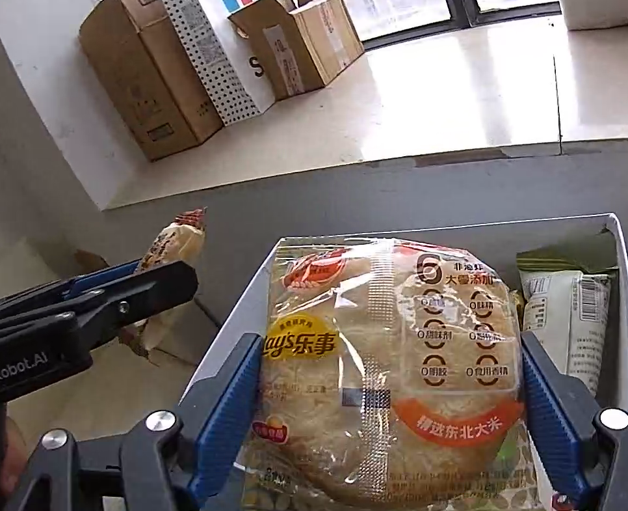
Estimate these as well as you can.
camera to the rice cracker bag seen at (392, 390) distance pls
Report lengths in metres. Answer in a sentence.
Answer: Its depth is about 0.096 meters.
Which one is less deep in the scene, the spot at pixel (450, 141) or the spot at pixel (362, 492)? Answer in a sentence.
Answer: The spot at pixel (362, 492) is closer to the camera.
which is deeper the spot at pixel (329, 21) or the spot at pixel (429, 275)
Answer in a sentence.
Answer: The spot at pixel (329, 21), it's more distant.
How far away does the spot at pixel (438, 379) sit from the point where this was shot (metres)? Answer in a sentence.
Answer: The depth is 0.094 meters.
Work out how far the rice cracker bag seen at (392, 390) is from the spot at pixel (329, 21). Report lengths in metres. Tell me briefly.
Answer: ~0.806 meters
How far away from the viewer does the spot at pixel (368, 104) sit (metres)? Answer in a sentence.
Answer: The spot at pixel (368, 104) sits about 0.536 meters away.
